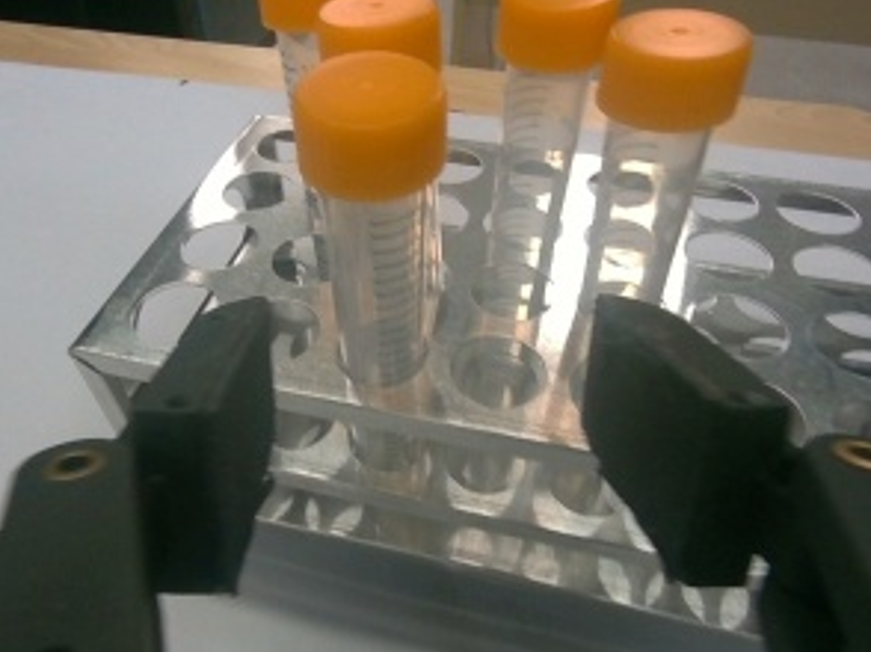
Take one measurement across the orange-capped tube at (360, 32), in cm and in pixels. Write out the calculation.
Actual span: about 2.0 cm
Opposite edges: (318, 32), (439, 32)
Span in pixels = 439 - 318 = 121 px
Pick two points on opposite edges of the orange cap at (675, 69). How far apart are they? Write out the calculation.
Actual span: about 2.0 cm
Opposite edges: (605, 56), (742, 83)
Span in pixels = sqrt((742 - 605)^2 + (83 - 56)^2) = 140 px
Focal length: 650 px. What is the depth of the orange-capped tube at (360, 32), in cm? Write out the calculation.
Distance from the camera = focal length * actual span / span in pixels = 650 * 2.0 / 121 = 10.7 cm
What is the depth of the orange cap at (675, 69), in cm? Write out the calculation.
Distance from the camera = focal length * actual span / span in pixels = 650 * 2.0 / 140 = 9.3 cm
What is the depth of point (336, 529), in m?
0.164
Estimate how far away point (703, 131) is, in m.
0.097
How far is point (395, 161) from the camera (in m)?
0.086
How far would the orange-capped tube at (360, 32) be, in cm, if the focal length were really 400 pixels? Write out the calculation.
Distance from the camera = focal length * actual span / span in pixels = 400 * 2.0 / 121 = 6.6 cm
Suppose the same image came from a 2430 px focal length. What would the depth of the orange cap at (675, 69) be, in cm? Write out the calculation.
Distance from the camera = focal length * actual span / span in pixels = 2430 * 2.0 / 140 = 34.7 cm
